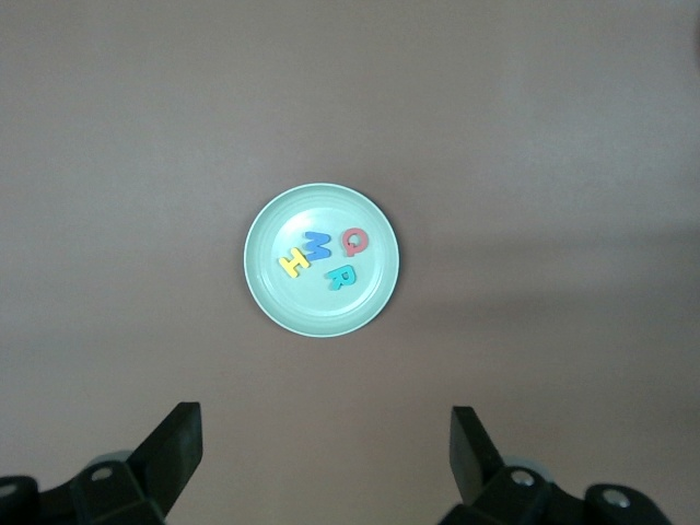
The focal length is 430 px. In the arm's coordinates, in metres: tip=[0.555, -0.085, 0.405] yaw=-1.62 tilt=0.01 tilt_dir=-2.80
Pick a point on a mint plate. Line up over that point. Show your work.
Mint plate: pixel (273, 301)
Spot straight below the gripper: (345, 284)
Error right in the picture ≈ -0.094 m
Error up in the picture ≈ -0.021 m
Picture right, in the arm's axes = (cos(yaw), sin(yaw)) = (cos(-1.62), sin(-1.62)) = (-0.049, -0.999)
Picture up, in the arm's axes = (-sin(yaw), cos(yaw)) = (0.999, -0.049)
Move = error right × picture right + error up × picture up = -0.094 × (-0.049, -0.999) + (-0.021) × (0.999, -0.049) = (-0.016, 0.095) m
New position = tip + move = (0.555, -0.085) + (-0.016, 0.095) = (0.539, 0.010) m
Length of the move = √((-0.016)² + 0.095²) = 0.096 m
Lined up to begin with (within 0.02 m)? 0.096 ≥ 0.02, so no
